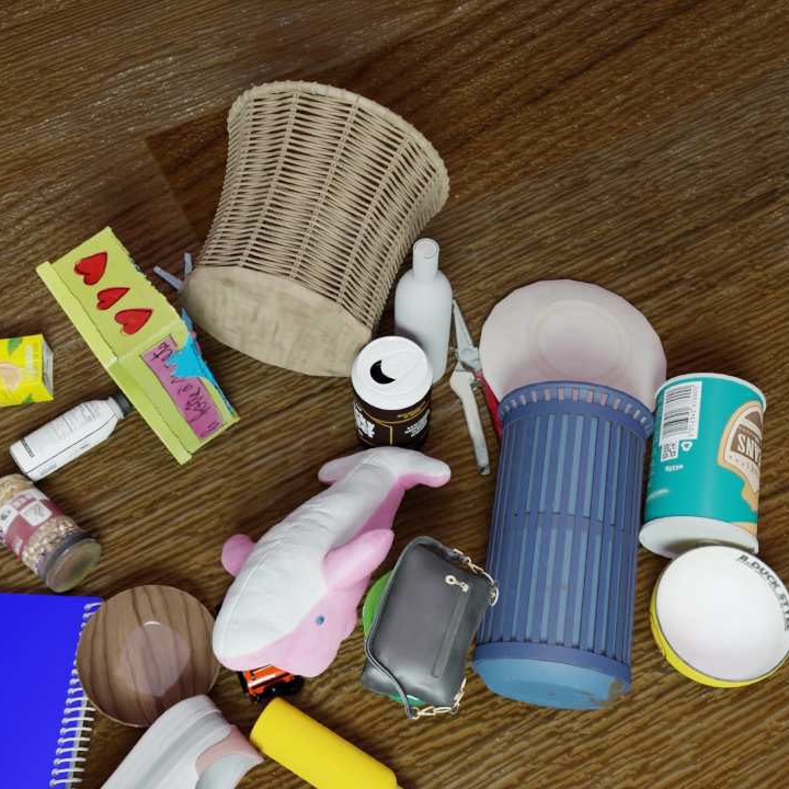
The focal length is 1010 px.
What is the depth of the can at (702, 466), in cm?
90.7
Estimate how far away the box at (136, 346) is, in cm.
89.2
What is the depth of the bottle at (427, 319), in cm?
92.8
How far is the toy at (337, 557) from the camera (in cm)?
85.0
